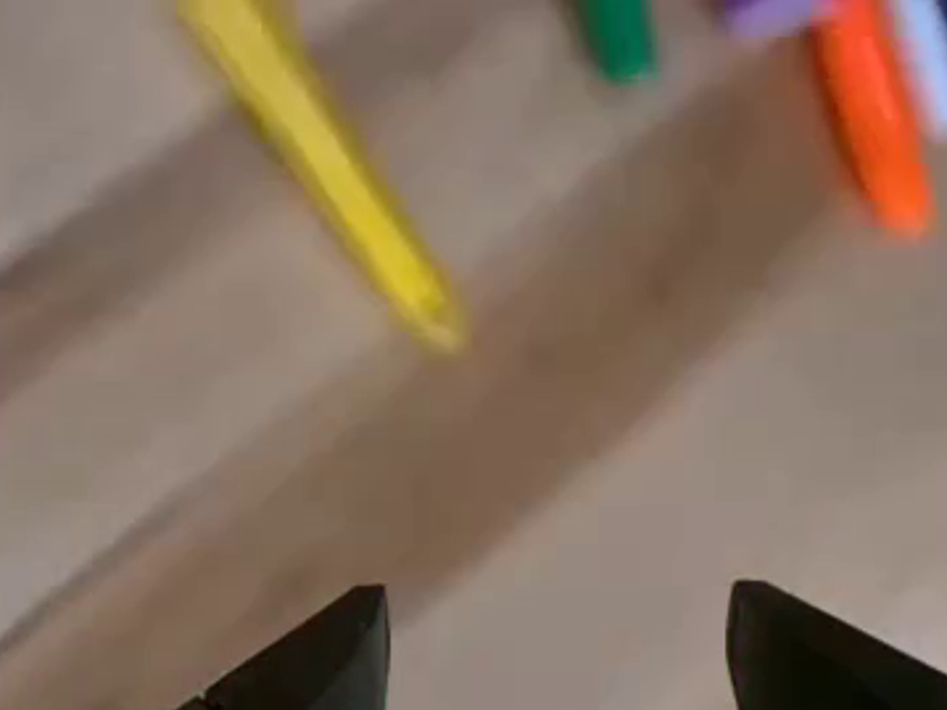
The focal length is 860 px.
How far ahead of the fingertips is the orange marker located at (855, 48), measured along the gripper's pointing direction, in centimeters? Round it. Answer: Close to 8 centimeters.
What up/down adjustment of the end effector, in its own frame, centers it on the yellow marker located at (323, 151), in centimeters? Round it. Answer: Move 6 centimeters up.
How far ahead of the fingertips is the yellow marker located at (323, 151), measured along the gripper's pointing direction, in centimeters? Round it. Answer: Close to 5 centimeters.
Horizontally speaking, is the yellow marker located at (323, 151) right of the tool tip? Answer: no
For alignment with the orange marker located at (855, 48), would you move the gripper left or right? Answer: Right for the orange marker located at (855, 48).
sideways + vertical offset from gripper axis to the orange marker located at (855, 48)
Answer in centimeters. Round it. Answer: It's 6 centimeters right and 7 centimeters up in the gripper's frame.
